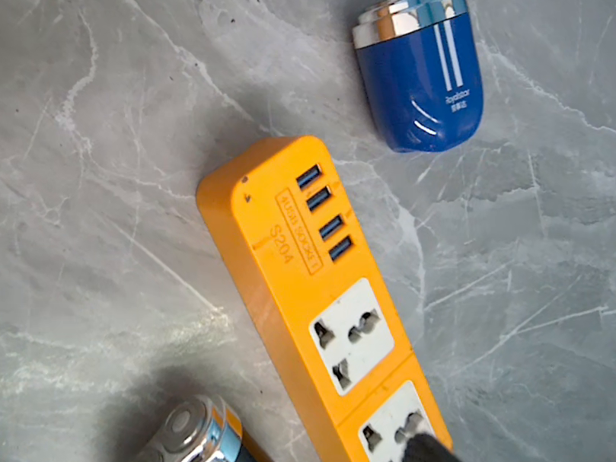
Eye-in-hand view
Q1. How far from the camera would you say pixel <353, 236> is?
A1. 8.8in.

Q2. How do pixel <56, 413> and pixel <315, 26> compare, which is closer to the camera?
A2. Pixel <56, 413>.

Q3. Assess if pixel <540, 193> is at a larger distance from the camera than pixel <290, 304>.
A3. Yes.

Q4. Estimate the true distance between pixel <170, 58> and pixel <294, 308>.
A4. 4.2in.

Q5. Depth reading at pixel <170, 58>?
A5. 7.8in.

Q6. Distance of pixel <294, 308> from camera < 5in?
A6. No.

Q7. Roughly how far is pixel <315, 26> from pixel <540, 193> in the actual scene?
A7. 7.0in.

Q8. What is the direct line distance between pixel <56, 413> and pixel <353, 236>?
A8. 5.3in.

